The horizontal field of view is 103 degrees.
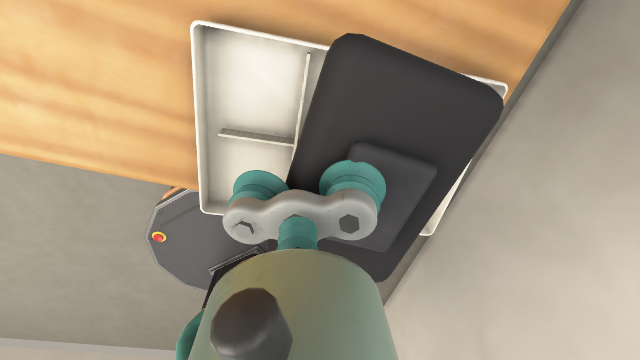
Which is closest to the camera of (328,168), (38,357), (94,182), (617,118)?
(328,168)

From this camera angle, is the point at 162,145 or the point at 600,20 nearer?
the point at 162,145

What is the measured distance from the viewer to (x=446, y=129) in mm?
121

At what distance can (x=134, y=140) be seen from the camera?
11.25 inches

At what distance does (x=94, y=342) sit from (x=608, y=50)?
2867mm

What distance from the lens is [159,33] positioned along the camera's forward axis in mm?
237

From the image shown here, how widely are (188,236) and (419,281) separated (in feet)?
3.794

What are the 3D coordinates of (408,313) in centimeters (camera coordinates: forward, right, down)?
(142.0, 48.6, 73.2)

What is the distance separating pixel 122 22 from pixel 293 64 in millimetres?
154

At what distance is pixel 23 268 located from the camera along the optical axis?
4.303 ft

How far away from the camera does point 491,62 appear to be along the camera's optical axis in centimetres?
26.9

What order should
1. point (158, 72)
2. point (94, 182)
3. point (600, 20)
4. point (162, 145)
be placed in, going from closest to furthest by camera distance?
point (158, 72) → point (162, 145) → point (600, 20) → point (94, 182)

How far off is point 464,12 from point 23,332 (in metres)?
2.581

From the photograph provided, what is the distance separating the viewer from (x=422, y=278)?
136.9 centimetres

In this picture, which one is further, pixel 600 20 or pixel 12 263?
pixel 12 263

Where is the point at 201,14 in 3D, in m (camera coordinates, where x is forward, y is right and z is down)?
(0.232, -0.106, -0.148)

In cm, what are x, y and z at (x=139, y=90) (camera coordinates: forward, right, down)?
(26.0, -18.2, -9.0)

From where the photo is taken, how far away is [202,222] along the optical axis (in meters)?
0.925

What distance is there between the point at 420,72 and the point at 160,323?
6.738 feet

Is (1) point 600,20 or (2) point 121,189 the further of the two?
(2) point 121,189

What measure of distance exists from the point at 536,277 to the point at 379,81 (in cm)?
105.1

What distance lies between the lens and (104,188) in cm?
111.4

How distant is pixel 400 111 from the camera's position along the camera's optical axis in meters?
0.116
